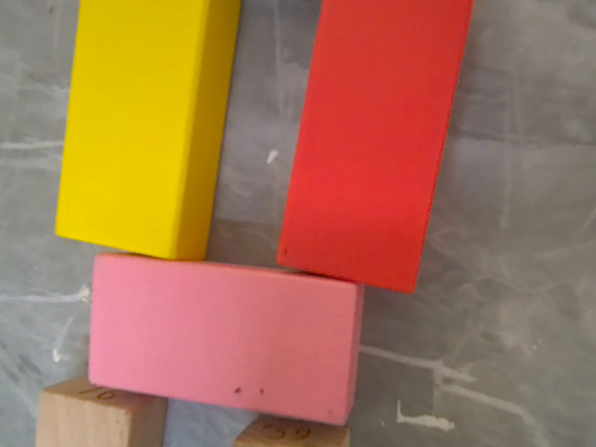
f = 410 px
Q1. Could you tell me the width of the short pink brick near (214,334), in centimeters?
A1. 2.8 centimeters wide.

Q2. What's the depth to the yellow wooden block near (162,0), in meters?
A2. 0.083 meters, roughly.

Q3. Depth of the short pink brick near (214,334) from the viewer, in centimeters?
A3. About 8.7 centimeters.

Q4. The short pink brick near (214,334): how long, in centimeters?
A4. 5.9 centimeters, roughly.

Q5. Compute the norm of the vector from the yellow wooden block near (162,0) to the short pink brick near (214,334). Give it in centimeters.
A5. I'd say 6.4 centimeters.

